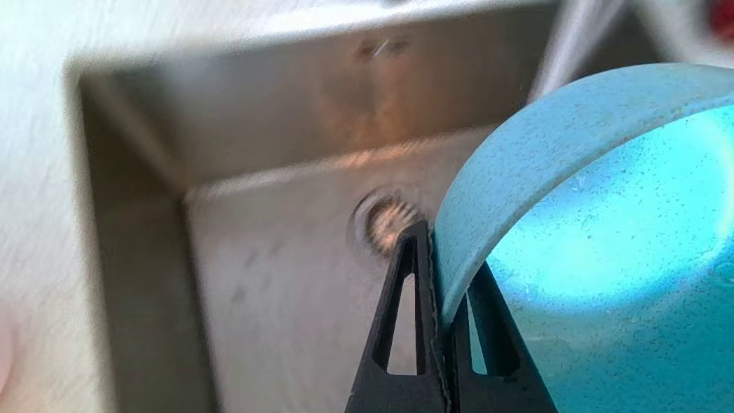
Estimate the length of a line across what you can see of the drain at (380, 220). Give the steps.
Actual size: about 7.5 cm
Edges: (362, 242), (402, 197)
Size in pixels = sqrt((402 - 362)^2 + (242 - 197)^2) = 60 px
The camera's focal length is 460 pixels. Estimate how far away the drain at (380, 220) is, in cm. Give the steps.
Distance = focal length * actual size / size in pixels = 460 * 7.5 / 60 = 57.5 cm
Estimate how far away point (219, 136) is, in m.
0.45
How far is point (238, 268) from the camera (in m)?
0.51
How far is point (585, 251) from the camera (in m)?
0.15
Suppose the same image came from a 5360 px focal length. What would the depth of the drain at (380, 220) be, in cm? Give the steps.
Distance = focal length * actual size / size in pixels = 5360 * 7.5 / 60 = 670.0 cm
